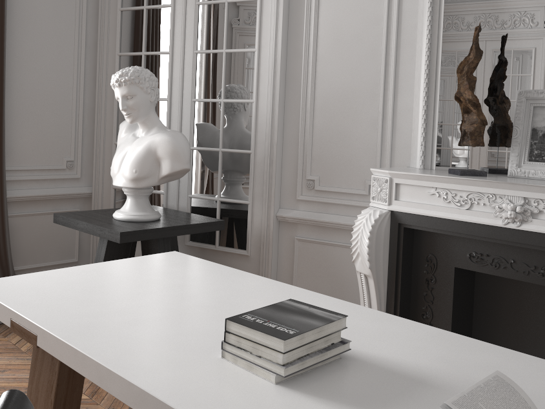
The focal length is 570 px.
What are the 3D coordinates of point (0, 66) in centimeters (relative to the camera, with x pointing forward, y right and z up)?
(368, -181, 92)

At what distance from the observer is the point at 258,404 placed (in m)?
1.24

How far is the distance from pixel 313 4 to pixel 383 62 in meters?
0.60

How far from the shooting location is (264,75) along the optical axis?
3.63 metres

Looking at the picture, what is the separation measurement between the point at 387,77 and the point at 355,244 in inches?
40.8

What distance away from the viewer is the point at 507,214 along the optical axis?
2.53m

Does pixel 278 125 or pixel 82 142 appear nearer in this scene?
pixel 278 125

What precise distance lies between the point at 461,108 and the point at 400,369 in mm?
1745

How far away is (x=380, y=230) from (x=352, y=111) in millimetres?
870

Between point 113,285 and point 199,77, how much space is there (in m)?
2.15

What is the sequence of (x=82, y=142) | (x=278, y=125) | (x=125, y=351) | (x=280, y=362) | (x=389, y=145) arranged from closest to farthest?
(x=280, y=362), (x=125, y=351), (x=389, y=145), (x=278, y=125), (x=82, y=142)

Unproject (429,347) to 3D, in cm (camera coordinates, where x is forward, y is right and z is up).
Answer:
(162, 43, -39)

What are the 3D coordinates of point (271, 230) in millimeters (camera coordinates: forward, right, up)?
(3682, -7, -162)

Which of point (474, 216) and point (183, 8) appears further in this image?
point (183, 8)

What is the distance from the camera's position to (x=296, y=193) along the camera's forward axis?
365 centimetres

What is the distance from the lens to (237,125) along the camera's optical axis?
376 cm

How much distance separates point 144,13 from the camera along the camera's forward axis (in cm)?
400

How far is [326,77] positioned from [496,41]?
3.33ft

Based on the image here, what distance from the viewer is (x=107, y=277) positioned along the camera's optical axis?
2142 mm

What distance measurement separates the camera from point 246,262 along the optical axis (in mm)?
3817

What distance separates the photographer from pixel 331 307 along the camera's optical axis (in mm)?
1932

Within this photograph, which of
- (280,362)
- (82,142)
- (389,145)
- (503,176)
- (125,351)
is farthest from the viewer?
(82,142)

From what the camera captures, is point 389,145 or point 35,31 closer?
point 389,145
